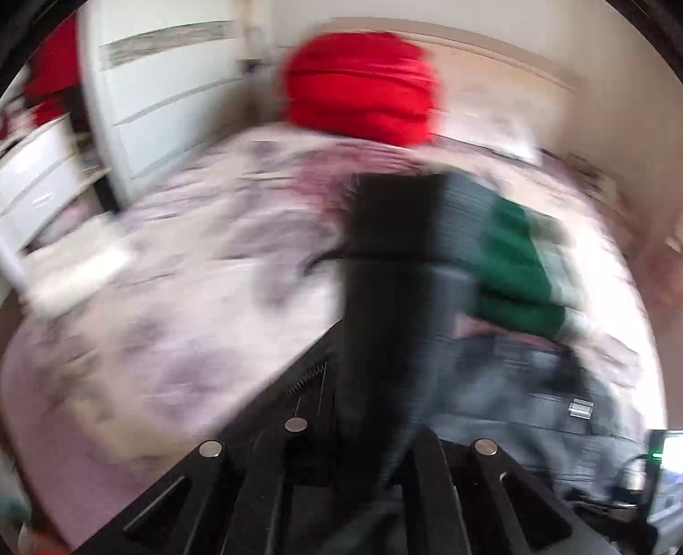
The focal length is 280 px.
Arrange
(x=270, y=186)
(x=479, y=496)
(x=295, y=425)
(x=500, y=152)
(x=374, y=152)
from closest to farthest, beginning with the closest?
(x=479, y=496)
(x=295, y=425)
(x=270, y=186)
(x=374, y=152)
(x=500, y=152)

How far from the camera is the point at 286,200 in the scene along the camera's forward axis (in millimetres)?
539

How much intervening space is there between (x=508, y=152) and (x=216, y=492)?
1255mm

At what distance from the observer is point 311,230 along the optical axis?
47.0 cm

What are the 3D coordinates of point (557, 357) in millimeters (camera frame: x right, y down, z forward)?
(293, 103, 278)

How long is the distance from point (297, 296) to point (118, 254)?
35.3 cm

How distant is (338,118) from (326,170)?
0.32 meters

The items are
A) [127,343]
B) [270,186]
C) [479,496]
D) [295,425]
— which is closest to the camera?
[479,496]

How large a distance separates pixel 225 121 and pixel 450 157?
1.24 m

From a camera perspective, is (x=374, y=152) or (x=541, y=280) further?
(x=374, y=152)

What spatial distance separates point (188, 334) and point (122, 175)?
41.00 inches

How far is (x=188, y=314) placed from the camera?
1.139 feet

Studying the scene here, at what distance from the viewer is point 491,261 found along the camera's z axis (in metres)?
0.34

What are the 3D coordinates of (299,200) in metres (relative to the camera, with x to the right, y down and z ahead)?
(-0.084, -0.155, 0.538)

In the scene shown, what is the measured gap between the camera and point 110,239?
39.7 centimetres

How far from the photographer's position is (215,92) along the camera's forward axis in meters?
1.12

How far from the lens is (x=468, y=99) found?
1.10 m

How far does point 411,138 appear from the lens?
2.637 ft

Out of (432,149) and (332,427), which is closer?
(332,427)

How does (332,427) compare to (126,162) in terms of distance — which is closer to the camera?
(332,427)

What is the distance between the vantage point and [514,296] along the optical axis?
316 mm

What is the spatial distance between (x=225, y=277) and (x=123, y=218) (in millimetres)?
435

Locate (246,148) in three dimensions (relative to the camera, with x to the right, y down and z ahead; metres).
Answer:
(-0.298, -0.409, 0.772)
